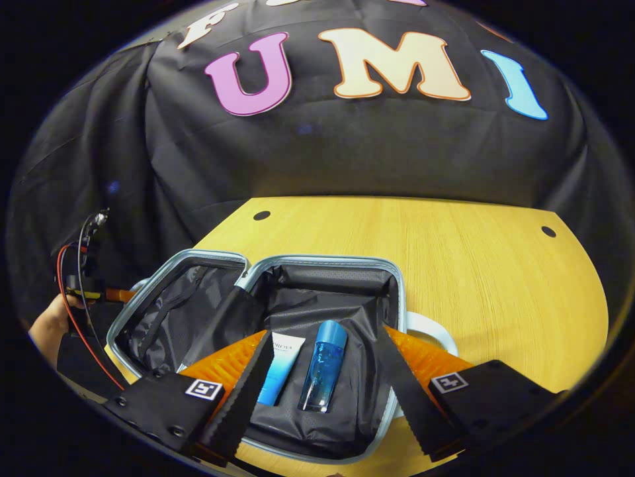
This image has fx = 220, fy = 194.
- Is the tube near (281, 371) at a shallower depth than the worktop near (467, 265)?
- yes
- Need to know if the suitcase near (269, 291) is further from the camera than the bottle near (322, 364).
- yes
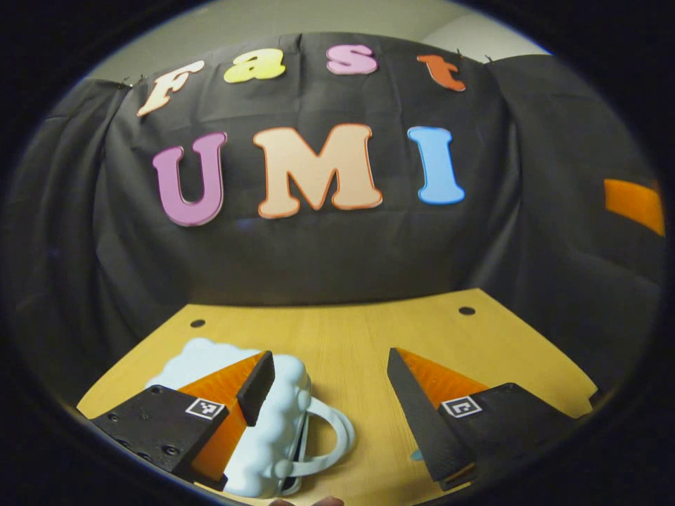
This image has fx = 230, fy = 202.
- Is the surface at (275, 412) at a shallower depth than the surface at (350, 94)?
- yes
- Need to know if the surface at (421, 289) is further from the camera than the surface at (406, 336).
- yes
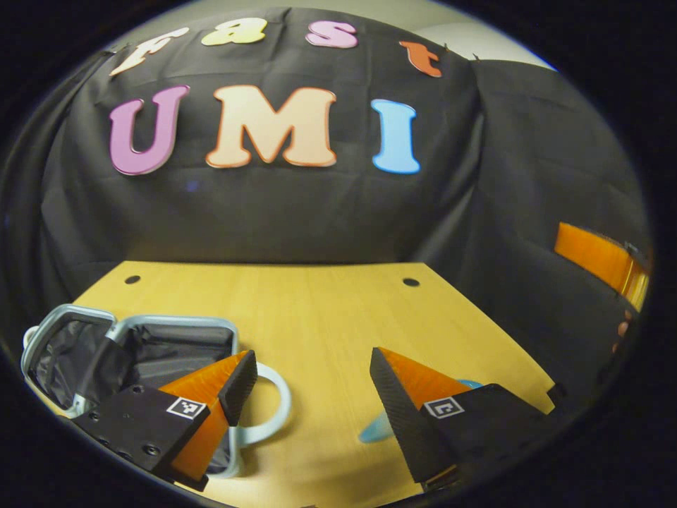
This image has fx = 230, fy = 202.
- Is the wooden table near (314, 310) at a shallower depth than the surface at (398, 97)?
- yes
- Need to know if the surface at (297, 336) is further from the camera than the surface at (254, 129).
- no
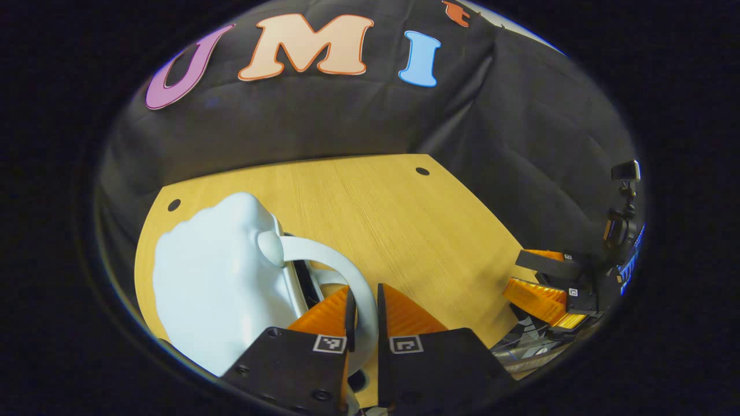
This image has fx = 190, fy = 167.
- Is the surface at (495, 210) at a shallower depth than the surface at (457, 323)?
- no
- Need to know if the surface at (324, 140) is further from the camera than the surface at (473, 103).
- no
